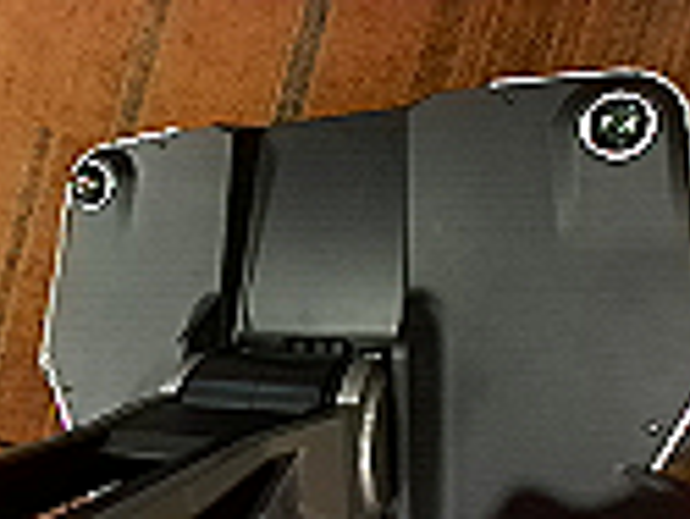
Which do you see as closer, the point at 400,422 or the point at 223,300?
the point at 400,422

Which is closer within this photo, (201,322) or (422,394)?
(422,394)

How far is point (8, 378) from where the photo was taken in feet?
3.284

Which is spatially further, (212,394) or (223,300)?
(223,300)

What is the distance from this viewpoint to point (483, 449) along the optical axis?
0.381 metres

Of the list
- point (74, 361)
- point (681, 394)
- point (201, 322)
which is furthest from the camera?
point (74, 361)

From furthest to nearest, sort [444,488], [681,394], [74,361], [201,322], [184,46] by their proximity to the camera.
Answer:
[184,46] → [74,361] → [201,322] → [444,488] → [681,394]

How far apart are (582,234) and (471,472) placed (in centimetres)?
20.5

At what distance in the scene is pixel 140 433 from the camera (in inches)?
11.68

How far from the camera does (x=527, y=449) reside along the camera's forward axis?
373mm

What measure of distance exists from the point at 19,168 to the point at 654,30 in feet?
3.647

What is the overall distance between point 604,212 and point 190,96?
2.361 ft

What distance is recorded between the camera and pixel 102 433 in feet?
0.956

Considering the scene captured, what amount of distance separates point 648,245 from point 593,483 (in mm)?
183

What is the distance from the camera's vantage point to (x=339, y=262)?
0.471 meters

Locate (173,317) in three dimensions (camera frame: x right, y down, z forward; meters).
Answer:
(-0.171, 0.058, 0.518)

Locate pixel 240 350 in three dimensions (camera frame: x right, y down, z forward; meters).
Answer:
(-0.093, 0.082, 0.457)

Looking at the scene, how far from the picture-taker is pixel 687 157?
0.355 m

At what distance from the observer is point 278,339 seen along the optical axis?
491mm

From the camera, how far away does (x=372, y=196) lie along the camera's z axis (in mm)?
479

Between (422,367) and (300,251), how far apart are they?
0.542ft

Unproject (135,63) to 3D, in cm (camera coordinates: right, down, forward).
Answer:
(-37.1, -35.0, 92.2)

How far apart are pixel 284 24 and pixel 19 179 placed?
61.2 cm
